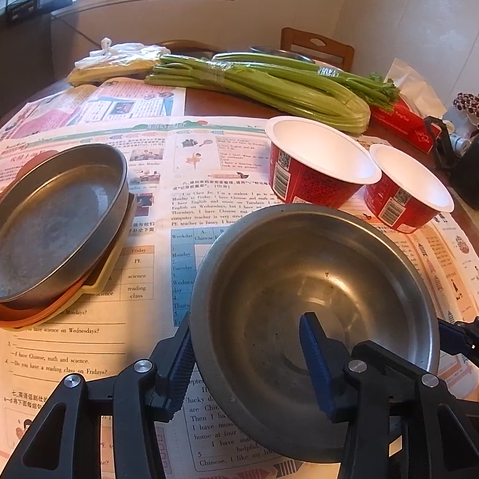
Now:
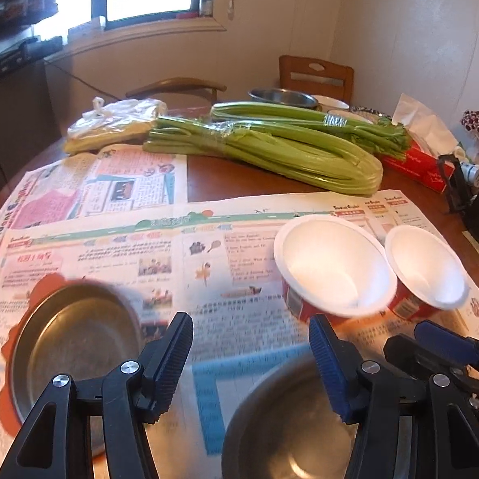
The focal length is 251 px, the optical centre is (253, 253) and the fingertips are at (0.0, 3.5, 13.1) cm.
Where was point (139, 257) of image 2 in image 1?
[133, 148]
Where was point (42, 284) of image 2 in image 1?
[33, 160]
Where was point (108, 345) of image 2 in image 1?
[89, 199]
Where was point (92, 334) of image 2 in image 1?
[74, 194]
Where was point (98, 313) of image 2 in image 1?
[84, 176]
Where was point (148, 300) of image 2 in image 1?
[136, 178]
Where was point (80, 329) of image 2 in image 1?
[62, 192]
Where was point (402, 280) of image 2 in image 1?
[386, 173]
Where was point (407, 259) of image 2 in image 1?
[392, 165]
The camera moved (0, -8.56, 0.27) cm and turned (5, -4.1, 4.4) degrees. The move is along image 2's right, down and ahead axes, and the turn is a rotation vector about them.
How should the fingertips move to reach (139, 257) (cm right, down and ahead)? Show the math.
In image 1: (133, 148)
Lens distortion: too large to triangulate
Estimated depth ≈ 24.2 cm
Right of the camera ≈ -11.8 cm
Down from the camera ≈ 0.4 cm
From the fingertips = (right, down, depth) - fingertips = (-11.8, 0.4, 24.2) - (0.0, 3.5, 13.1) = (-11.8, -3.1, 11.1) cm
Would the fingertips close on that exact spot? no
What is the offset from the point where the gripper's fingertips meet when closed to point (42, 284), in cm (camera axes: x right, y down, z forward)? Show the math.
In image 1: (33, 160)
Lens distortion: too large to triangulate
Estimated depth ≈ 17.0 cm
Right of the camera ≈ -19.6 cm
Down from the camera ≈ 2.9 cm
From the fingertips = (right, down, depth) - fingertips = (-19.6, 2.9, 17.0) - (0.0, 3.5, 13.1) = (-19.6, -0.6, 3.9) cm
Would the fingertips close on that exact spot? no
